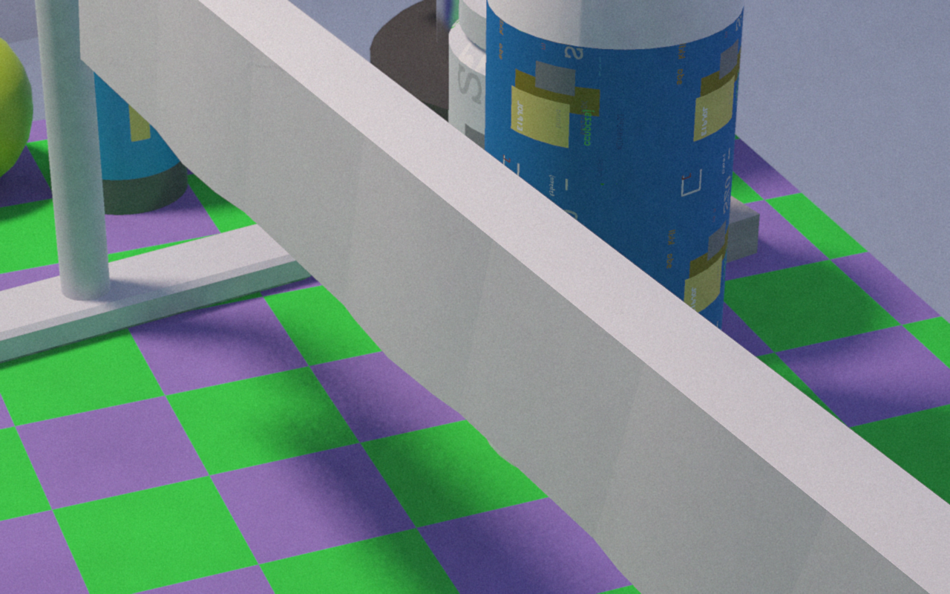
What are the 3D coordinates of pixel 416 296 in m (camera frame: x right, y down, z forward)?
(-0.014, 0.000, 0.570)

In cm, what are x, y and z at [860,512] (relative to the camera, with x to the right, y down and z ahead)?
(7.1, 4.0, 44.3)

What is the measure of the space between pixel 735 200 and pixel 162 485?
0.254 metres

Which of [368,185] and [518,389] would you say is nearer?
[518,389]

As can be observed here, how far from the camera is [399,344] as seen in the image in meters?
0.581

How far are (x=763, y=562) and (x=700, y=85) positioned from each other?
0.825 ft

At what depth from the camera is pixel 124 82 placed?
27.95 inches

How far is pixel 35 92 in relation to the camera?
3.197 m

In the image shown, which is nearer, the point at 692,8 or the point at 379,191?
the point at 379,191

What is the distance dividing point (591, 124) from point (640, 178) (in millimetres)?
23

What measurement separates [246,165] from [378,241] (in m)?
0.075

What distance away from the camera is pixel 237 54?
634mm

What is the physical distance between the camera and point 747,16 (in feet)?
11.268

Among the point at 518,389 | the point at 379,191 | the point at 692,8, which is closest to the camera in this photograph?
the point at 518,389

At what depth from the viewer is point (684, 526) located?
0.487m

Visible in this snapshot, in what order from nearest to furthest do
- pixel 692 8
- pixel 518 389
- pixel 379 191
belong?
pixel 518 389 → pixel 379 191 → pixel 692 8

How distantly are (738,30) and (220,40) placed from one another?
6.18 inches

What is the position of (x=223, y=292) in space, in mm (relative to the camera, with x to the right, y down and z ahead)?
(-89, -1, 846)

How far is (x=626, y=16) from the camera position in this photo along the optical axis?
67.1 cm

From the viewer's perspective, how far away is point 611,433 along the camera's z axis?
507 mm

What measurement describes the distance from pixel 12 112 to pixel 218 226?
87mm

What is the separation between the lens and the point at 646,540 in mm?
501
